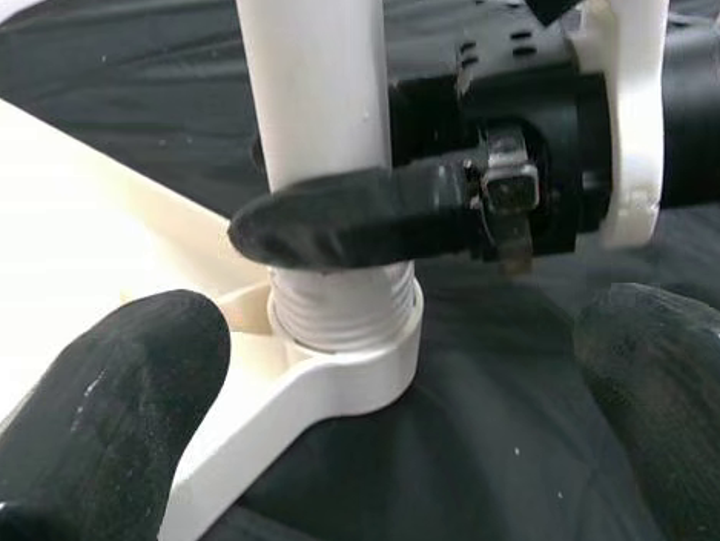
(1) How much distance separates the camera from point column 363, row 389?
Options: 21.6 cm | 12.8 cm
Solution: 21.6 cm
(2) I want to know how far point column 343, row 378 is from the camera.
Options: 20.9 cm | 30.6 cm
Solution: 20.9 cm
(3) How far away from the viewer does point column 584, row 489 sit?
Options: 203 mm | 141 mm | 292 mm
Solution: 203 mm
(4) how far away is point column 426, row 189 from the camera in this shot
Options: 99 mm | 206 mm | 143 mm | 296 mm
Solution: 143 mm
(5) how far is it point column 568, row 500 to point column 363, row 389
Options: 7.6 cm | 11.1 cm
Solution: 7.6 cm
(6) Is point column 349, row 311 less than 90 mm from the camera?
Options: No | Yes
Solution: No
